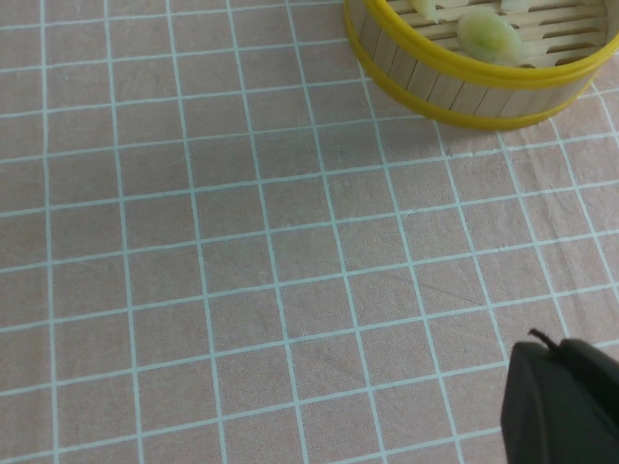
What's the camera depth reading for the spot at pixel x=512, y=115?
About 44 cm
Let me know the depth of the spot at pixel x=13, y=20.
About 46 cm
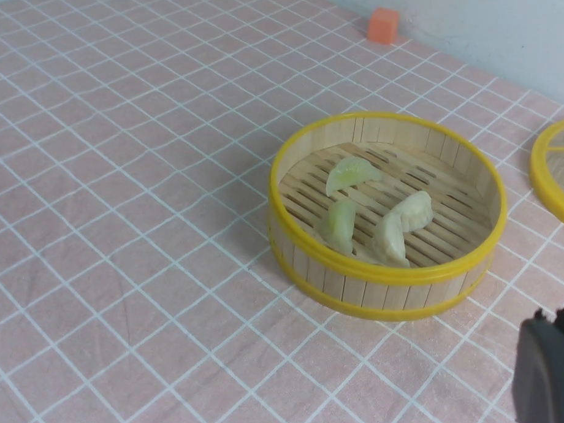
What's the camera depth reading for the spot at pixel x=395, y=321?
About 47 cm
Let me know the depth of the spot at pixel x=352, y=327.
About 47 cm
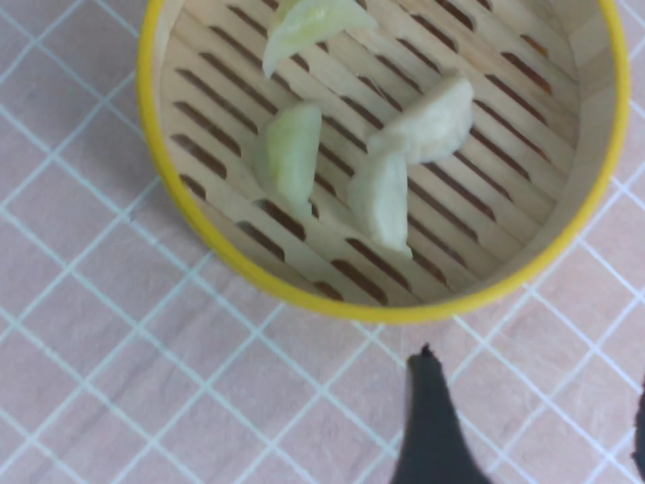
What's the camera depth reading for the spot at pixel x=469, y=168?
About 31 cm
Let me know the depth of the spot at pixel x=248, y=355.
About 32 cm
